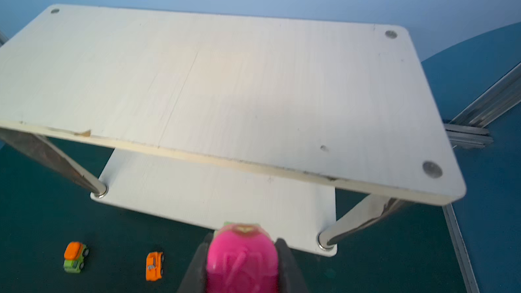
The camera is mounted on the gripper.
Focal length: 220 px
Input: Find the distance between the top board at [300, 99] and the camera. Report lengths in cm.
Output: Roughly 21 cm.
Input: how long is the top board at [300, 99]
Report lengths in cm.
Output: Roughly 49 cm.
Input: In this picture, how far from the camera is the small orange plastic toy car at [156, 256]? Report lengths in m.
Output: I'd say 0.44 m.
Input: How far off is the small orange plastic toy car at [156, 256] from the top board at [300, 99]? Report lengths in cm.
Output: Around 41 cm, point to point.
